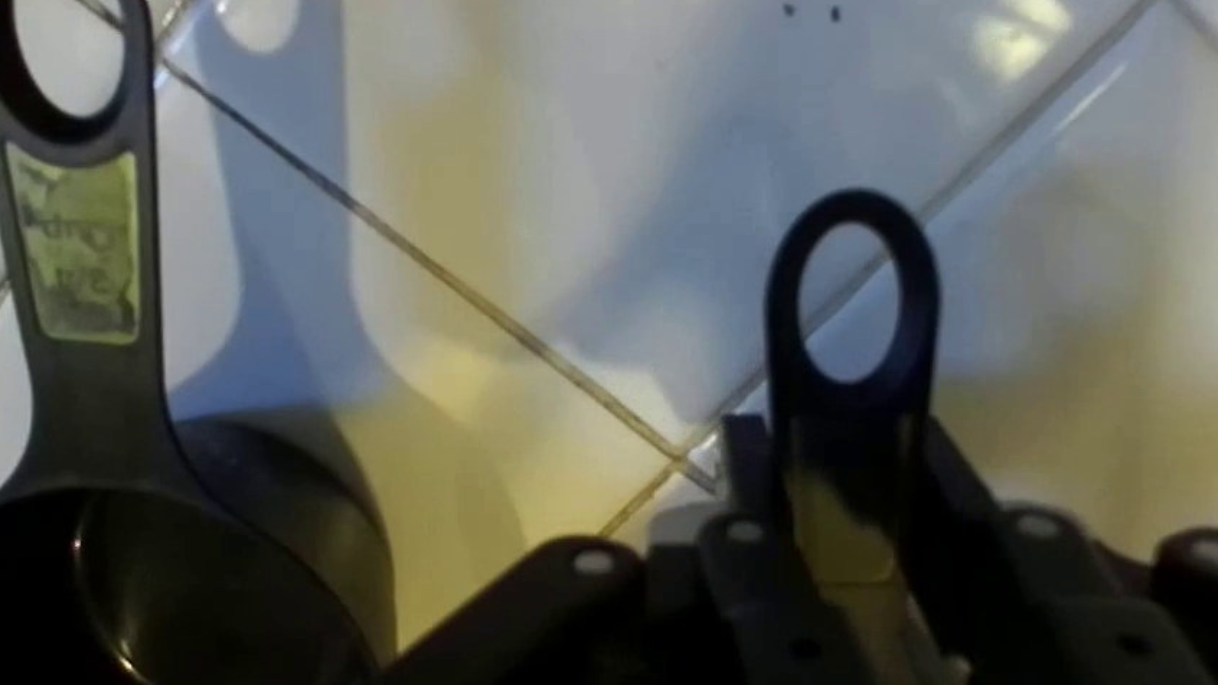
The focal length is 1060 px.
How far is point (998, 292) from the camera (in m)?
0.17
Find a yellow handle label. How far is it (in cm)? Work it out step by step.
Position in the image: (79, 204)
Edges: (71, 169), (77, 341)
Size in pixels = sqrt((77 - 71)^2 + (341 - 169)^2) = 172 px
Physical size: about 2.3 cm
Depth = focal length * physical size / size in pixels = 1060 * 2.3 / 172 = 14.2 cm
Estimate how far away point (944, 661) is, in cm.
13.9
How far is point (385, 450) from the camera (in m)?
0.19
